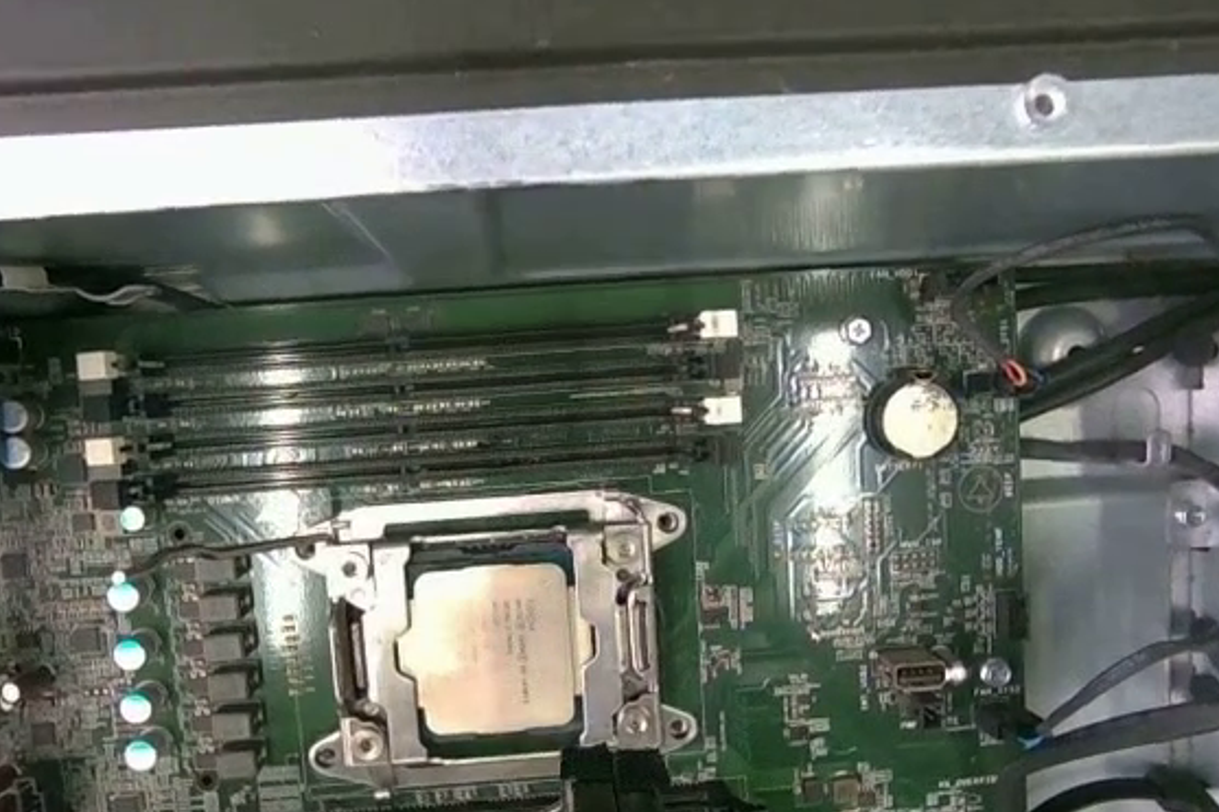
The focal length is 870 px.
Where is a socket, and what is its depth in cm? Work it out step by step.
Position in the image: (497, 651)
Edge pixels: (331, 649), (656, 627)
Span in the image = √((656 - 331)² + (649 - 627)²) = 326 px
Real span ≈ 8.4 cm
Depth = focal length · real span / span in the image = 870 · 8.4 / 326 = 22.4 cm
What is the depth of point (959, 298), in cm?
21.4
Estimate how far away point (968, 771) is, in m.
0.241
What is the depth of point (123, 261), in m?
0.179
